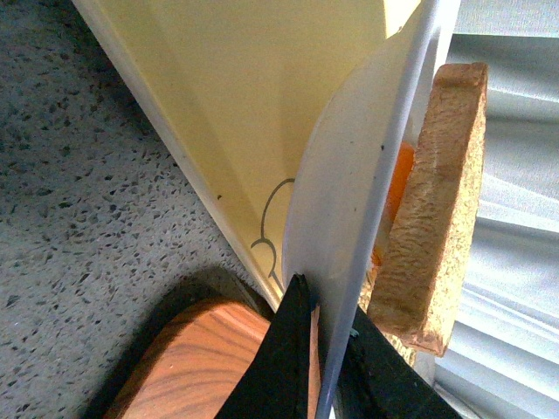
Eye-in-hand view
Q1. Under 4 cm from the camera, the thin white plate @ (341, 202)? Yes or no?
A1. No.

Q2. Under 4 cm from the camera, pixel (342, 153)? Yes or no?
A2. No.

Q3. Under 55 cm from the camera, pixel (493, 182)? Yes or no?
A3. Yes.

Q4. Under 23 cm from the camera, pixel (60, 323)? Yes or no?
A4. Yes.

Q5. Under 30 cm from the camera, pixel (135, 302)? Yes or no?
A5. Yes.

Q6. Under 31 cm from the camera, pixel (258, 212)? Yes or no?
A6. Yes.

